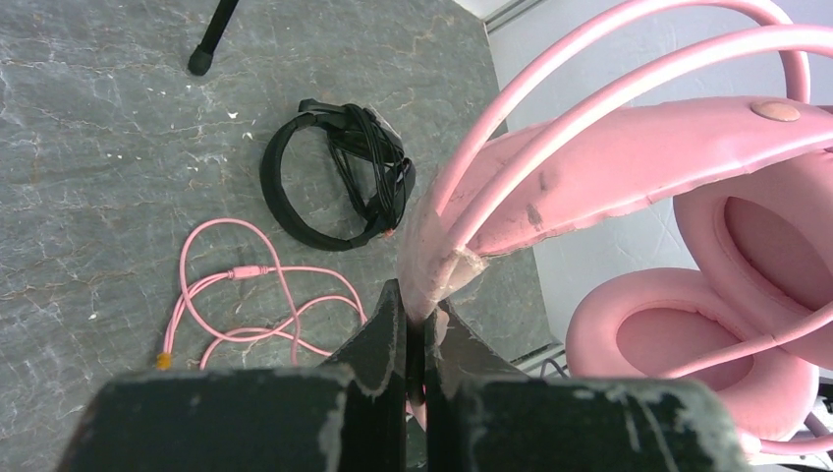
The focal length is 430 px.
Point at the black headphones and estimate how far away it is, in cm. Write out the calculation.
Location: (360, 138)
Edge pixels: (278, 131), (397, 225)
Span in pixels = √((397 - 278)² + (225 - 131)²) = 152 px
Actual span ≈ 16.4 cm
Distance = focal length · actual span / span in pixels = 430 · 16.4 / 152 = 46.4 cm
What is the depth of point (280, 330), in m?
0.426
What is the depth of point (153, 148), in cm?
37.5
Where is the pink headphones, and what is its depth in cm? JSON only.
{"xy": [730, 154], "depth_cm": 10.9}
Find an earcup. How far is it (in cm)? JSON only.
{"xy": [651, 320], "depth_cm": 21.2}
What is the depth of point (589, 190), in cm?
10.4
